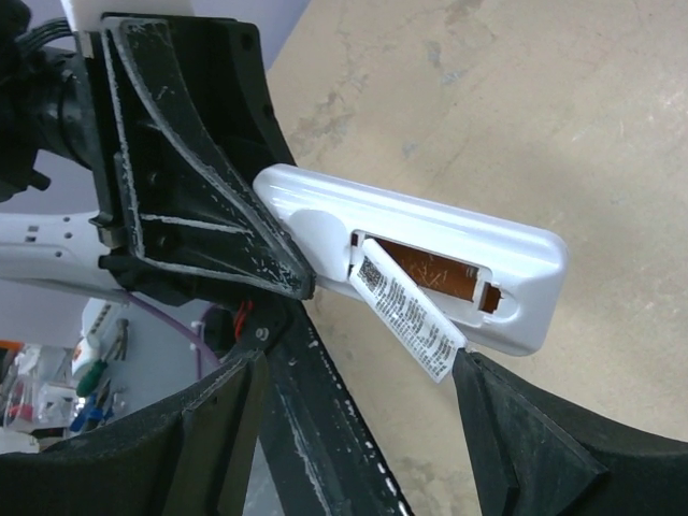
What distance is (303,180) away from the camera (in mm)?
193

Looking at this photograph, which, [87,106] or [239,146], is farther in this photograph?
[239,146]

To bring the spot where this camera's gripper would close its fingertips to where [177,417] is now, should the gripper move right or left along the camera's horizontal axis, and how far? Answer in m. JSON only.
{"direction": "left", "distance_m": 0.035}

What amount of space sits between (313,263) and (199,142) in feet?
0.216

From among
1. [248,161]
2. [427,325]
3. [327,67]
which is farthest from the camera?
[327,67]

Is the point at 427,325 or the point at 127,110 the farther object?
the point at 127,110

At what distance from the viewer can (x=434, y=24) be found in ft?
1.416

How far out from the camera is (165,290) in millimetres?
436

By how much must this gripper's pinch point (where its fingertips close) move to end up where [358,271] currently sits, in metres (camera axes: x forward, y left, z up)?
(0.035, 0.000, 0.023)

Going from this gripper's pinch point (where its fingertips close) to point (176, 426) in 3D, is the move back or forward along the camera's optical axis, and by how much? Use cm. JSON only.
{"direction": "back", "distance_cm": 6.7}

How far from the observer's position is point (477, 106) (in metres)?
0.367

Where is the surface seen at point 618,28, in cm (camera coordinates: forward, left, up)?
(29.8, -18.1, 15.2)

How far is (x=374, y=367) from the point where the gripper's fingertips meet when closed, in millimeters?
235

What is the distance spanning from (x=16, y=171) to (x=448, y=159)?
0.954 ft

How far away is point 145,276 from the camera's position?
1.386ft

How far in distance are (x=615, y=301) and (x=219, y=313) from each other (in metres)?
0.426

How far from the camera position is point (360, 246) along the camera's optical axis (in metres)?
0.180

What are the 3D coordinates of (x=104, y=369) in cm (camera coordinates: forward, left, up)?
(76.8, 38.7, -18.0)

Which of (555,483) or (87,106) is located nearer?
(555,483)

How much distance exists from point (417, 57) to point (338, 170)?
0.131 meters

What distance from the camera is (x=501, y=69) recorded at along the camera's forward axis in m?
0.360

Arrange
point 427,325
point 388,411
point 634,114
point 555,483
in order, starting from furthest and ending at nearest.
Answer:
point 388,411, point 634,114, point 427,325, point 555,483

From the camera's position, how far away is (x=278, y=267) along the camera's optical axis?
193 millimetres

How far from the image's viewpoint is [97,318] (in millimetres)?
831

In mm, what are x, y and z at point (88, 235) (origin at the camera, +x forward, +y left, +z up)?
(418, 223, 19)

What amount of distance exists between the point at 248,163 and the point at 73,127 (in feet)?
0.270

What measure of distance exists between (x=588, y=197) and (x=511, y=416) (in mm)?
239
